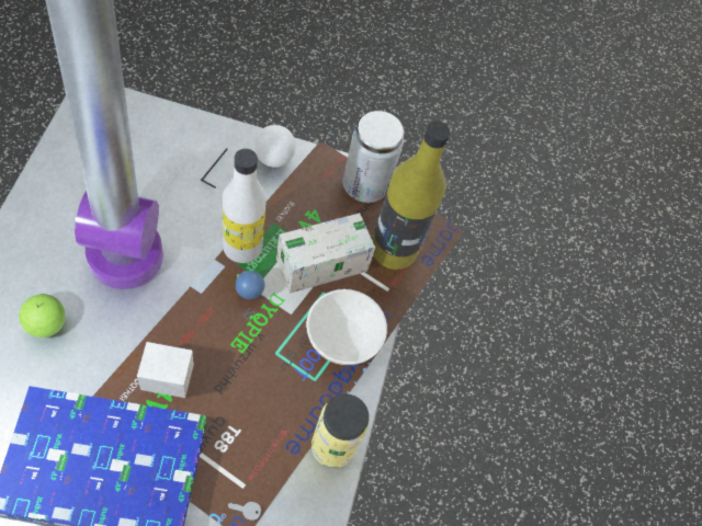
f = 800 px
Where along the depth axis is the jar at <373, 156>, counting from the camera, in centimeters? 118.3
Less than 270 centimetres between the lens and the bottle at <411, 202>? yes
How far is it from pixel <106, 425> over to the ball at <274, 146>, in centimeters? 49.1
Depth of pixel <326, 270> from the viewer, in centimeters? 117.6
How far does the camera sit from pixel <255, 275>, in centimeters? 116.2
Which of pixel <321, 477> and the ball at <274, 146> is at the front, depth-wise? pixel <321, 477>
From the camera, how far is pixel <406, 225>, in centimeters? 113.1
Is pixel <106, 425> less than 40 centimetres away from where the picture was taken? no
